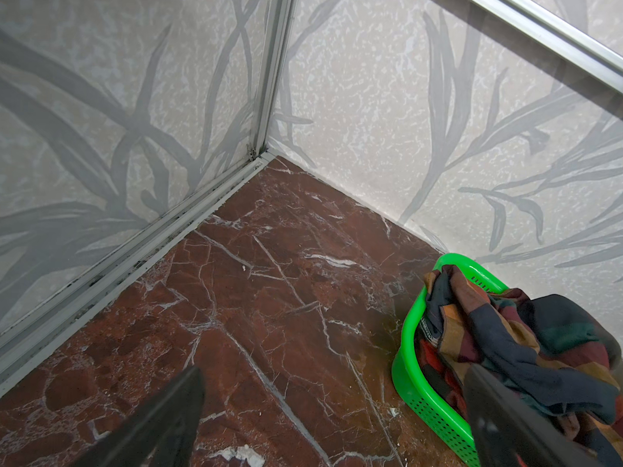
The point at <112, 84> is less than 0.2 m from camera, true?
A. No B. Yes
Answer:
A
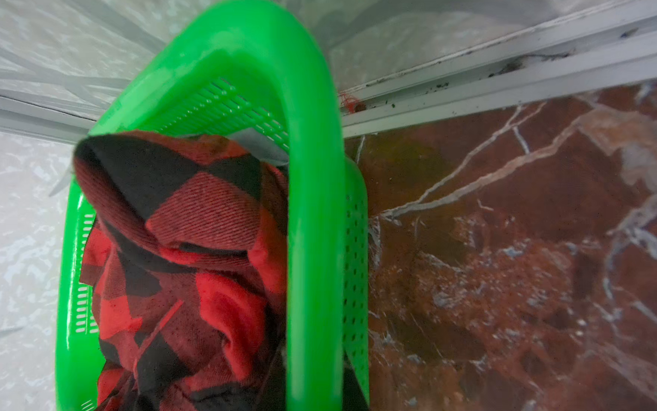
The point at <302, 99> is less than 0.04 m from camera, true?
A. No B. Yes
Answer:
A
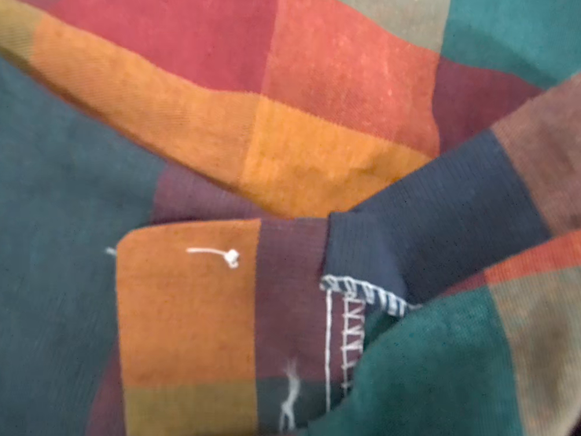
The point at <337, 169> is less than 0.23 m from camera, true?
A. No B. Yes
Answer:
B
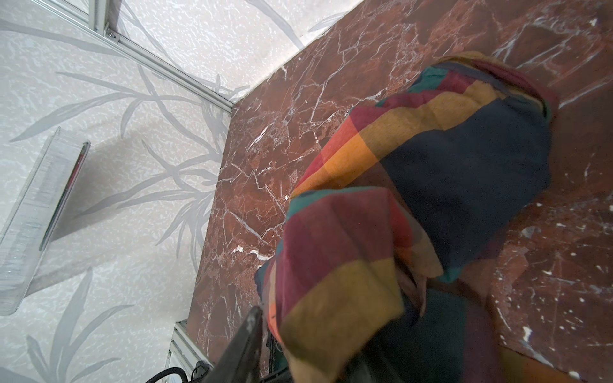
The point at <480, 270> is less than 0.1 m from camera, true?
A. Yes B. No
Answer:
B
